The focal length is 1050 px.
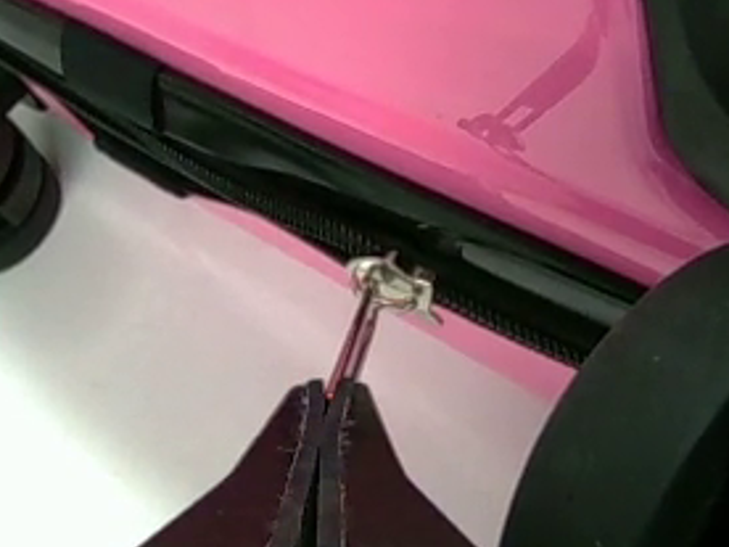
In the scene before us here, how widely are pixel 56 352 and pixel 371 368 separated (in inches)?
4.43

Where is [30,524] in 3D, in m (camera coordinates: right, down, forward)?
(-0.101, 0.076, 0.317)

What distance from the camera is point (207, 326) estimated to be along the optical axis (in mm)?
331

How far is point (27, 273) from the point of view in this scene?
369 millimetres

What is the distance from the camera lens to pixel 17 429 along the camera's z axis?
336 millimetres

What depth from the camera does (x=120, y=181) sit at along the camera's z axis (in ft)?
1.235

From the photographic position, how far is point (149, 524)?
303mm

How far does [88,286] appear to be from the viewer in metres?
0.357

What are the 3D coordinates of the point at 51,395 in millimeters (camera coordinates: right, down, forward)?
(-101, 39, 338)

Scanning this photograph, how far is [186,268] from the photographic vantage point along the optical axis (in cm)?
34.6

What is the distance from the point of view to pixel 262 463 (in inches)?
4.43

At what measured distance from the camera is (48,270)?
1.202 ft

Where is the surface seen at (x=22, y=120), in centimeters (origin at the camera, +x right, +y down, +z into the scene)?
(-13.3, -6.0, 40.7)
